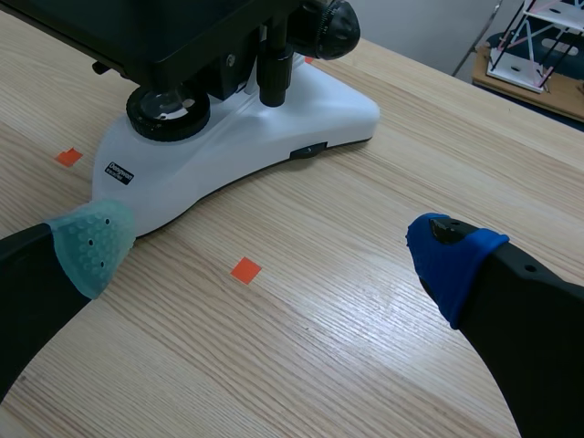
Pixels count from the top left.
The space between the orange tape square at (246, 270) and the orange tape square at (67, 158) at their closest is 20 cm.
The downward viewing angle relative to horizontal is 58°.
